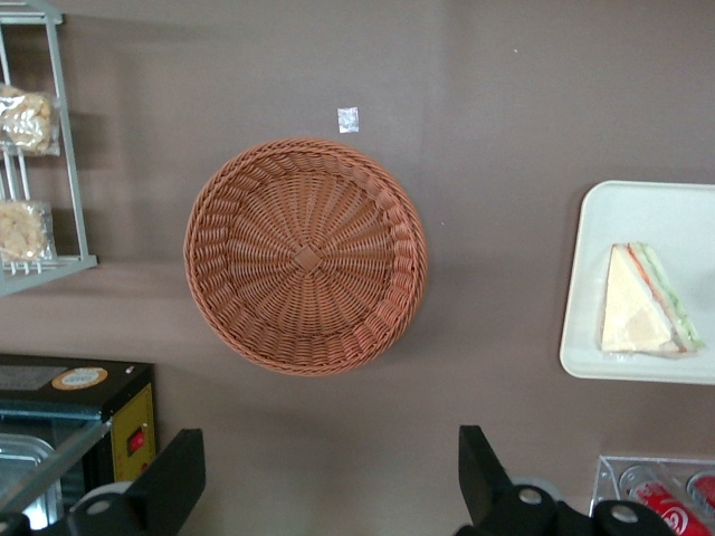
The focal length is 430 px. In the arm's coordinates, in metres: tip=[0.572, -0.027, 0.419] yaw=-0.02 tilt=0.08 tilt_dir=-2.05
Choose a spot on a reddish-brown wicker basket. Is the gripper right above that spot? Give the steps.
Reddish-brown wicker basket: pixel (304, 255)
Spot straight below the gripper: (360, 242)
Error right in the picture ≈ -0.072 m
Error up in the picture ≈ -0.016 m
Picture right, in the arm's axes = (cos(yaw), sin(yaw)) = (cos(-0.02), sin(-0.02)) = (1.000, -0.020)
Picture up, in the arm's axes = (-sin(yaw), cos(yaw)) = (0.020, 1.000)
Move = error right * picture right + error up * picture up = -0.072 * (1.000, -0.020) + (-0.016) * (0.020, 1.000) = (-0.072, -0.015) m
New position = tip + move = (0.572, -0.027) + (-0.072, -0.015) = (0.500, -0.042) m
Length of the move = sqrt((-0.072)^2 + (-0.015)^2) = 0.074 m
Lined up (within 0.02 m)? 0.074 >= 0.02, so no
